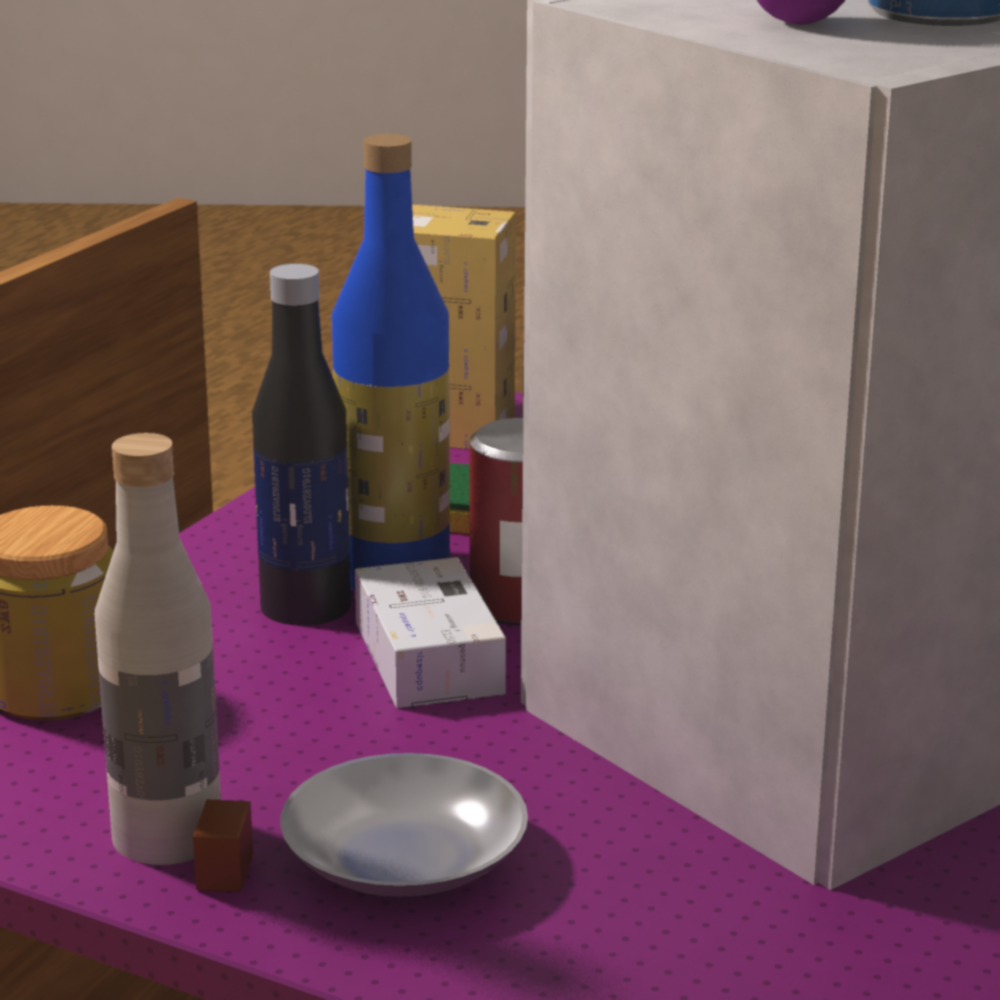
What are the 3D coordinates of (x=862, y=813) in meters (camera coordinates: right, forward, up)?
(0.190, 1.180, -0.165)

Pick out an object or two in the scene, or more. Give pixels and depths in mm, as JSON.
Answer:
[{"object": "bottle", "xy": [155, 666], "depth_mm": 1155}, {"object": "block", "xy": [223, 845], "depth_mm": 1167}]

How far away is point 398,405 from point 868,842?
0.435 meters

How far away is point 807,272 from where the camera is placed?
1077 millimetres

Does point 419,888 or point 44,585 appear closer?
point 419,888

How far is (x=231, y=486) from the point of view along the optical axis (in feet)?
11.110

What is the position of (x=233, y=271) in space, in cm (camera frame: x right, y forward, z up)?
(-51.3, 432.9, 44.0)

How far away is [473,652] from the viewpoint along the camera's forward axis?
135.8cm

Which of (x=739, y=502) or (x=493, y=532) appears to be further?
(x=493, y=532)

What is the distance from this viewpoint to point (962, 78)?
1.040 m

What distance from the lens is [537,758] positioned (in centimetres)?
130.7

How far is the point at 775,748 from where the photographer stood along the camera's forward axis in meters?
1.185

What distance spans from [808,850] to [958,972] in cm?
10.6

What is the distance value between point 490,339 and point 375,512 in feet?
0.861

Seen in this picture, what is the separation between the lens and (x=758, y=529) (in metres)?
1.151

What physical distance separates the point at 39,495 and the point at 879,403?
93.9 centimetres

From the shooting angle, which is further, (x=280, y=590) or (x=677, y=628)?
(x=280, y=590)

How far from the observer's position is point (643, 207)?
3.800 ft
